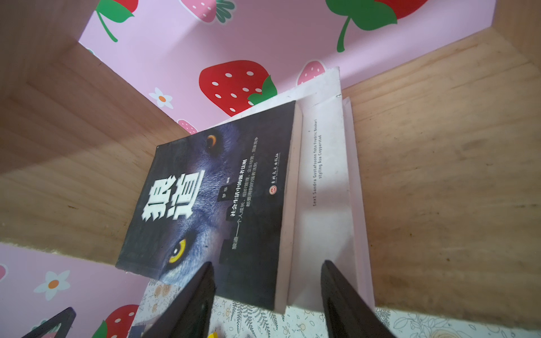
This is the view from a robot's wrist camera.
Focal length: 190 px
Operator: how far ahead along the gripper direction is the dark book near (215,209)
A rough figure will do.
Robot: 7 centimetres
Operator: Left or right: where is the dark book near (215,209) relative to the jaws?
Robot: Left
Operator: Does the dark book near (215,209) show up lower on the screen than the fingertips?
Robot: No
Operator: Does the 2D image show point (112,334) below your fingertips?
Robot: Yes
